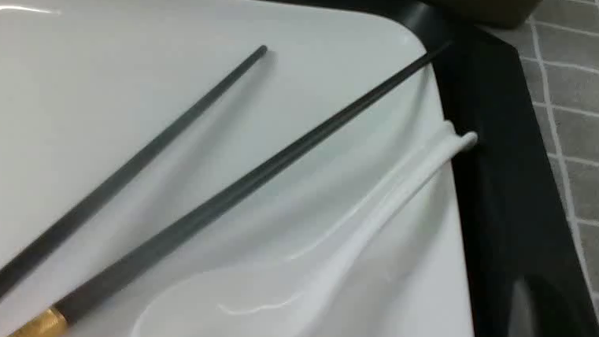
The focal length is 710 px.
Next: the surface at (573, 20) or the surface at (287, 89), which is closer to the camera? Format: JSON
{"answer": "surface at (287, 89)"}
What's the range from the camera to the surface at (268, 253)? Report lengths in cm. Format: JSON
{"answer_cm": 26.2}
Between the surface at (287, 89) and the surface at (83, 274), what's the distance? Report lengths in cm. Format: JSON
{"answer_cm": 12.1}
